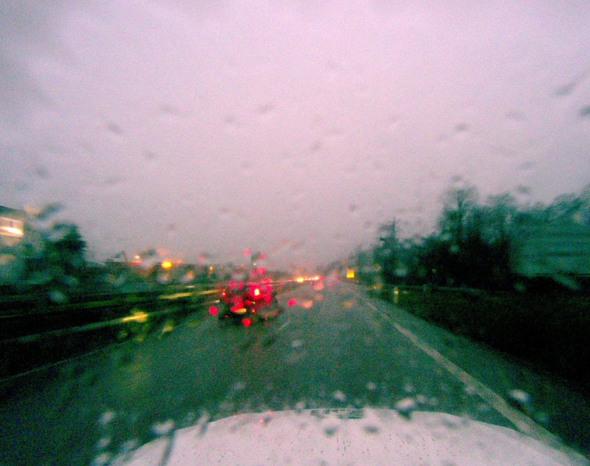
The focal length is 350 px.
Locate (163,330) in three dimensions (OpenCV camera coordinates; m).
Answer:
(-3.97, 3.00, 11.05)

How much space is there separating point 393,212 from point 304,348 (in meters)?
26.7

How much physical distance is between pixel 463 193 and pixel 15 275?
165 feet

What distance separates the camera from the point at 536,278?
1080 cm

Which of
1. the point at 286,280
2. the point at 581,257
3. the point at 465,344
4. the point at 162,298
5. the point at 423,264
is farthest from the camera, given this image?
the point at 286,280

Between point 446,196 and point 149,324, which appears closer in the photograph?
point 446,196

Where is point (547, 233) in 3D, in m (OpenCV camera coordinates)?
(6.99, -0.02, 9.07)

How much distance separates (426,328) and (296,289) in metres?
57.7

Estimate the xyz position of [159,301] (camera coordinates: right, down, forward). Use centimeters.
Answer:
(-510, 262, 1387)

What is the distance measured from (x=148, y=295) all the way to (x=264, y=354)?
22.9 feet

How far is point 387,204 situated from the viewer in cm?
3217

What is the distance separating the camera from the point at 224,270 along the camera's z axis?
36.6ft

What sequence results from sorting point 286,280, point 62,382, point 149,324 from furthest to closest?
point 286,280
point 149,324
point 62,382

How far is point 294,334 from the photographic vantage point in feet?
30.7

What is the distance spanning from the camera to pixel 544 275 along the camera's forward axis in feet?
29.3

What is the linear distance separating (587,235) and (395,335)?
24.0 m

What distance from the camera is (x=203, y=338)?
10.4 meters

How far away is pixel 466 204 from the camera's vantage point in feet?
32.6

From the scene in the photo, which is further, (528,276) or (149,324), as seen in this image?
(149,324)

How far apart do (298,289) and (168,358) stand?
61.0 m

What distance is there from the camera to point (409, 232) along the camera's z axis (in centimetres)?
3180

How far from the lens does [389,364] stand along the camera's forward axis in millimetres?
5845

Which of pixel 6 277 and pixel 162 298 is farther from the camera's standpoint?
pixel 6 277
